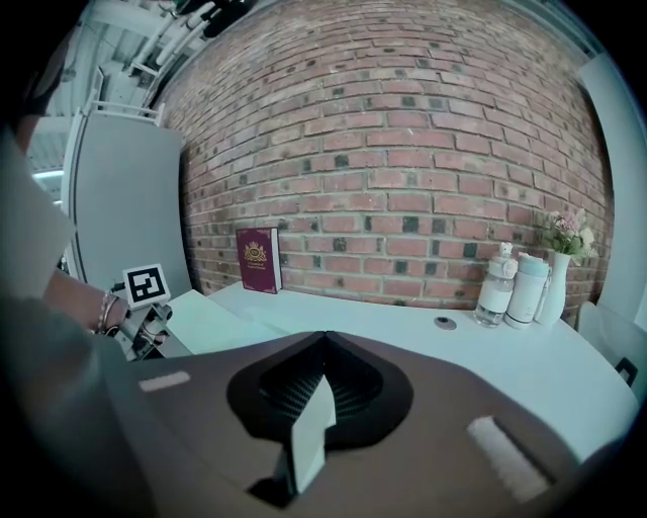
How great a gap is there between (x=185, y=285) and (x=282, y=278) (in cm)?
58.7

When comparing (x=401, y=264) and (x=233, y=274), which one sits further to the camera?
(x=233, y=274)

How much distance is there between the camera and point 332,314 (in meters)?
0.390

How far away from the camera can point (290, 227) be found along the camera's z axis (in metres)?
0.468

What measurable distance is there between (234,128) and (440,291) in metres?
0.923

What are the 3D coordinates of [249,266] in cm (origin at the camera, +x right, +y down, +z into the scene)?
(-26.2, 3.5, 49.5)

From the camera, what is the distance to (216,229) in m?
0.584

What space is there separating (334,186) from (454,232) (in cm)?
34.5

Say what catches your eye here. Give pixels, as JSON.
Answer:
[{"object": "folder", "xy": [311, 430]}, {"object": "vase", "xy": [561, 272]}]

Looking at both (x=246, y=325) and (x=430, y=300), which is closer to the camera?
(x=246, y=325)

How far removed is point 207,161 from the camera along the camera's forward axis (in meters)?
0.525

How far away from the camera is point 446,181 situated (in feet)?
0.998

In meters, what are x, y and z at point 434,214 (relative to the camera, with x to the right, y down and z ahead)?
(0.278, -0.106, 0.334)

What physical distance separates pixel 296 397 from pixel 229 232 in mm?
639

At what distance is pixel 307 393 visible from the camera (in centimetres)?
8.3

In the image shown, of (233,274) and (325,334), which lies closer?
(325,334)

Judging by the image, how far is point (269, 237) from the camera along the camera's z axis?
1.464 ft

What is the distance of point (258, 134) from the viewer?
425 mm
